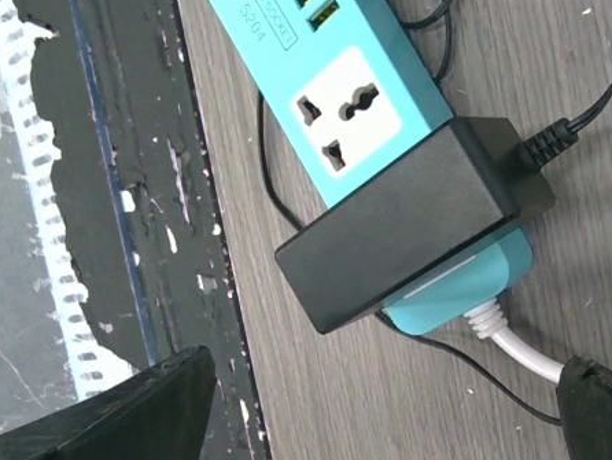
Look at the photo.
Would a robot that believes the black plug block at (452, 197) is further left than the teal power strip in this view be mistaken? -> yes
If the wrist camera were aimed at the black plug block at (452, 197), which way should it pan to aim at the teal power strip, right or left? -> left
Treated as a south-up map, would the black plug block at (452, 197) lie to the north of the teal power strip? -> yes
